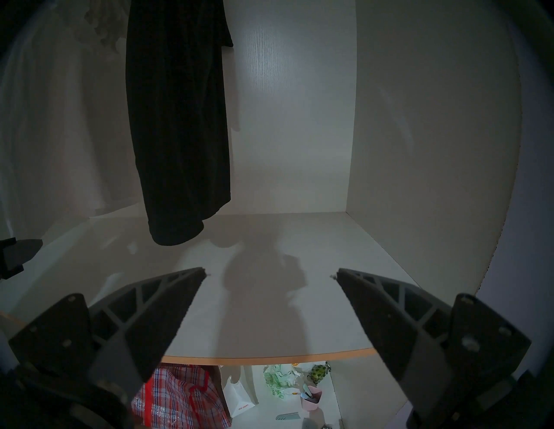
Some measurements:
Looking through the camera, the point at (293,21) is about 21 inches away.
From the point at (248,142) to the point at (293,21) it is 15 inches.
From the viewpoint of this photo, the point at (248,142) is 26 inches away.
The estimated distance from the point at (204,238) to the point at (196,308) is 11 inches.
The camera depth at the point at (91,270) is 17 inches.
As the crow flies, the point at (91,270) to the point at (397,39) is 35 inches.
The distance from the camera to the point at (204,238) is 23 inches.
Relative to the camera, the point at (196,308) sits at a depth of 14 inches.
